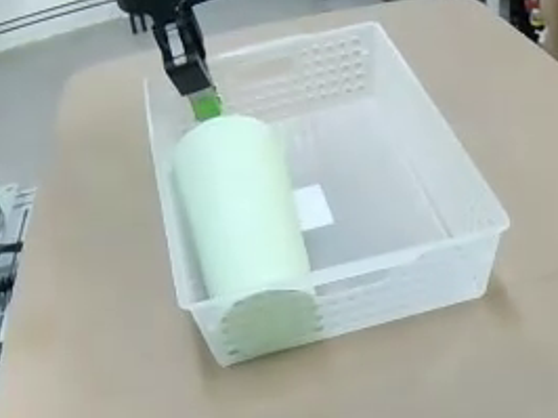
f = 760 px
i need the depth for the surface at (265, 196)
In camera coordinates, the surface at (265, 196) has a depth of 50.9 centimetres.

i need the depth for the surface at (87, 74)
In camera coordinates, the surface at (87, 74) has a depth of 103.2 centimetres.

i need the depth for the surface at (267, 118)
In camera coordinates, the surface at (267, 118) has a depth of 69.0 centimetres.

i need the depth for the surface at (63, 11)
In camera coordinates, the surface at (63, 11) has a depth of 412.6 centimetres.

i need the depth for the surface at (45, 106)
In camera coordinates, the surface at (45, 106) has a depth of 333.9 centimetres.

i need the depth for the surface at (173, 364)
In camera coordinates, the surface at (173, 364) has a depth of 51.2 centimetres.

